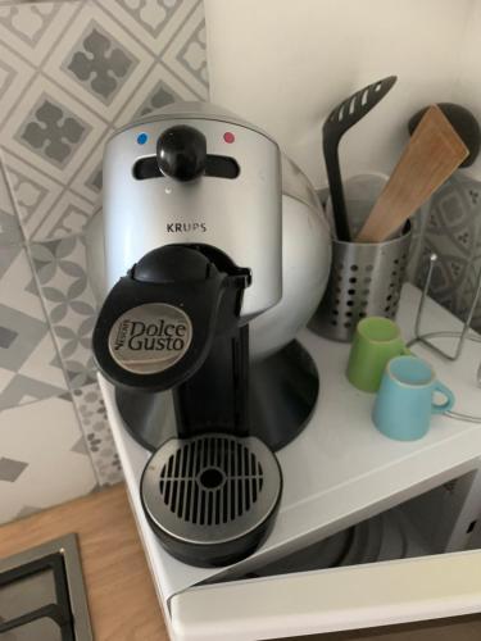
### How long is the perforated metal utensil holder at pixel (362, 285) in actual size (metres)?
0.15 metres.

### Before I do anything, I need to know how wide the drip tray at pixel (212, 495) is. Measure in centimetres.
11 centimetres.

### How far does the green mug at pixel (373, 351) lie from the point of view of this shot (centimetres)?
83 centimetres.

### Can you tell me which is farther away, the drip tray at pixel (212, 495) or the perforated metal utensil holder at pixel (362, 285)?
The perforated metal utensil holder.

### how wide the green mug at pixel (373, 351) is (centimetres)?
6 centimetres.

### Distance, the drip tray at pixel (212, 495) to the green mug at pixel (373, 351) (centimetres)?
23 centimetres.

